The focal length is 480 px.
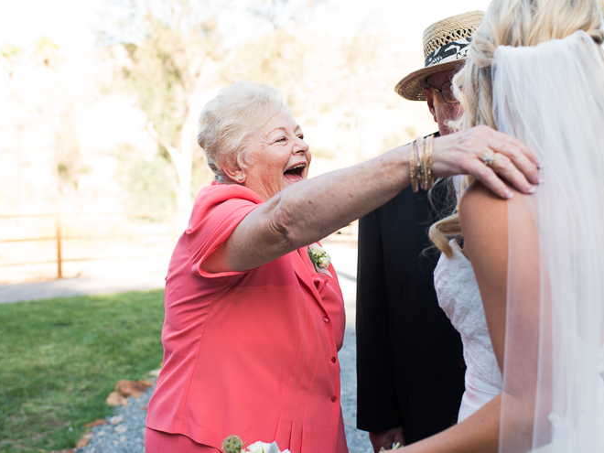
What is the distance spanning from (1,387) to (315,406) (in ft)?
15.5

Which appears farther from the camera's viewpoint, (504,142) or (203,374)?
(203,374)

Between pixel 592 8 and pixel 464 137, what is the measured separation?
19.5 inches

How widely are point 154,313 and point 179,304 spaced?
273 inches

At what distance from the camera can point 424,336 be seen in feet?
7.64

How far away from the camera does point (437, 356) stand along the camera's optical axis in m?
2.30

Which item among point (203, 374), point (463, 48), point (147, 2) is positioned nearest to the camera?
point (203, 374)

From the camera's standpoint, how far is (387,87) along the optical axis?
7540 cm

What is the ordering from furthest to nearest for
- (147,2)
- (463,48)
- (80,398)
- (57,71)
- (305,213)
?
(57,71) > (147,2) > (80,398) > (463,48) > (305,213)

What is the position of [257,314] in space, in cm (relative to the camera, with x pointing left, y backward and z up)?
(18, -192, -35)

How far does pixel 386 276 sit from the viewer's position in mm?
2495

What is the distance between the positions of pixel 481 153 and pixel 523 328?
0.43 m

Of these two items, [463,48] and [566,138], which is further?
[463,48]

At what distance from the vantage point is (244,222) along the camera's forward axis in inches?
61.8

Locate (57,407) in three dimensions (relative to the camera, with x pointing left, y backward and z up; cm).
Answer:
(247, -482, -183)

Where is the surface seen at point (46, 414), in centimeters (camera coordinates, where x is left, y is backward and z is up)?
(251, -469, -184)

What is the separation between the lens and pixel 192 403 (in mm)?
1874

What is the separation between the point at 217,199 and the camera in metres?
1.73

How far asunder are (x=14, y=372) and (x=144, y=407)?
1877 millimetres

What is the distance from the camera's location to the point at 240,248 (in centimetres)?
158

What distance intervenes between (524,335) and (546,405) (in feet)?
0.61

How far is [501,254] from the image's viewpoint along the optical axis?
1163 millimetres

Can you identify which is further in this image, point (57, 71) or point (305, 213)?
point (57, 71)
